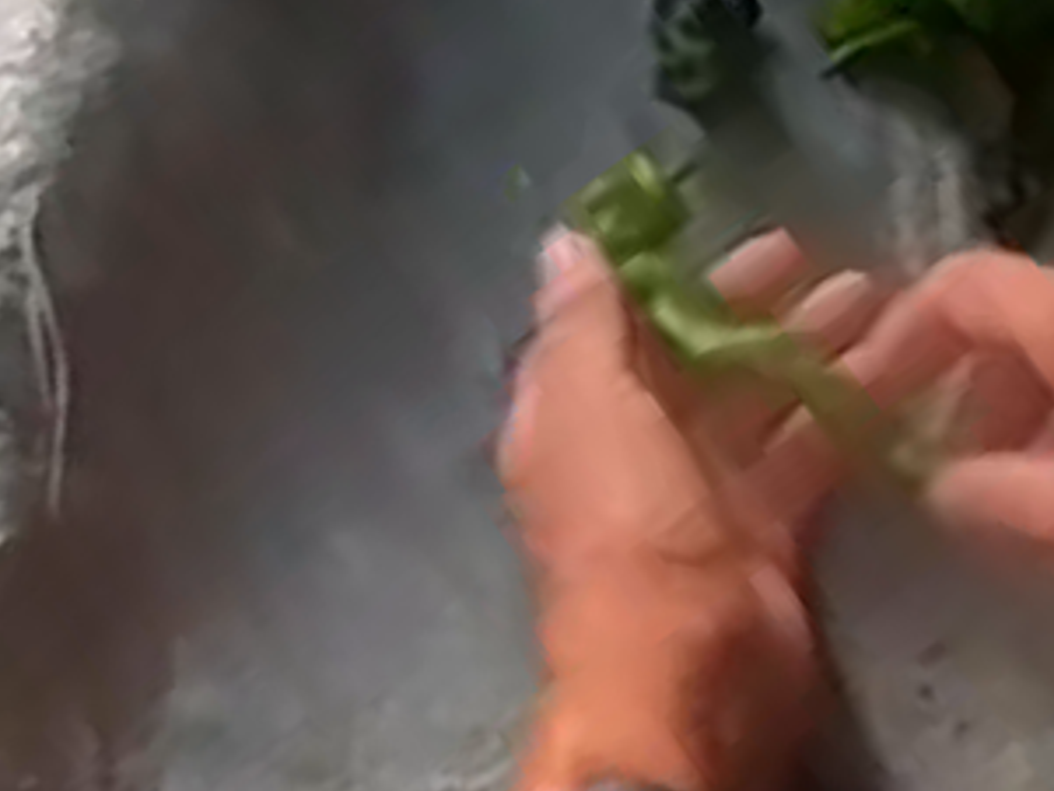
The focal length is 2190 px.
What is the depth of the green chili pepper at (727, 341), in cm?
53.2
